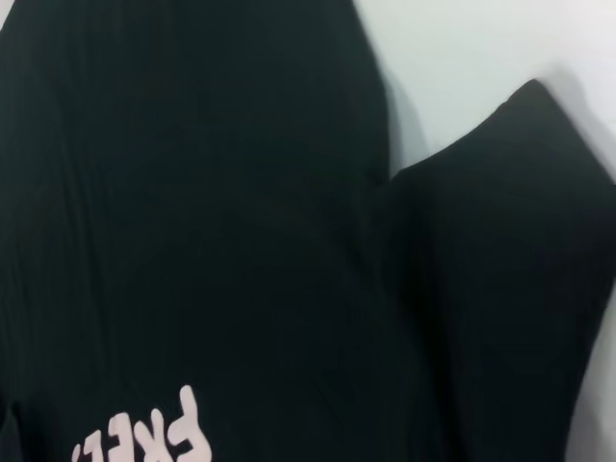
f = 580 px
Prompt: How much distance separates the camera from the point at (242, 397)?
Response: 30.5 cm

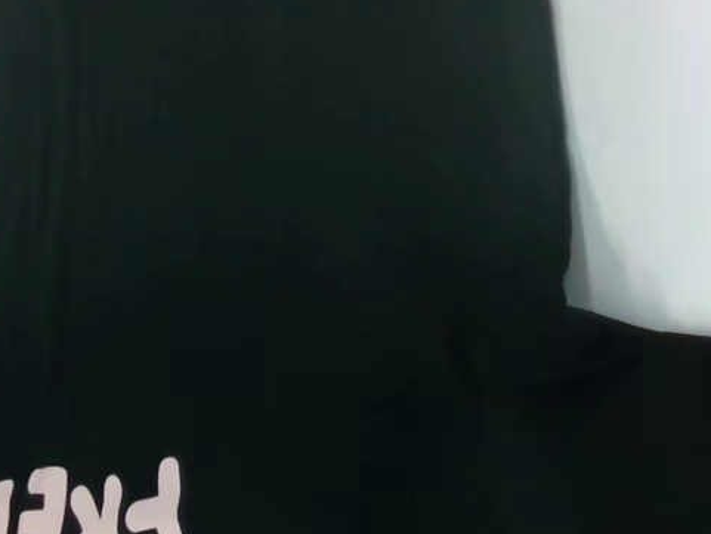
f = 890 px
Prompt: How much distance separates the camera from the point at (42, 120)?
Response: 51.8 cm

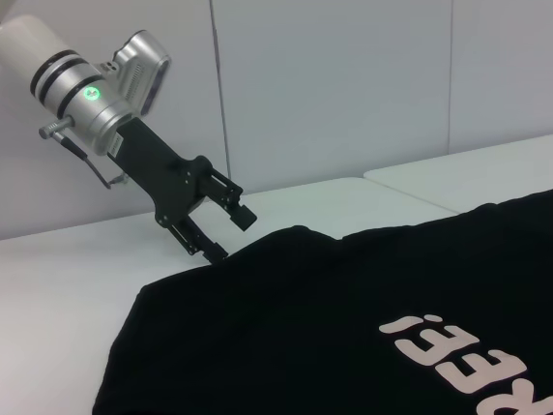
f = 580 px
Prompt: How much distance separates the camera from the point at (90, 336)?
Response: 47.6 cm

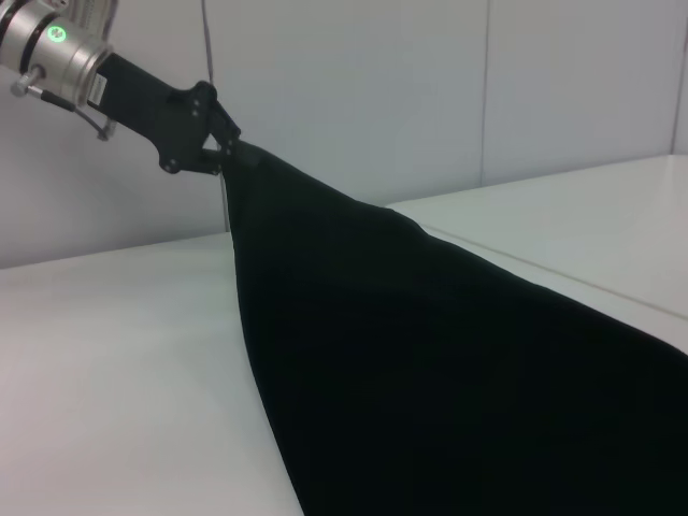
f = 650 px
Prompt: How much distance separates the camera from the point at (176, 119)?
Response: 52.7 cm

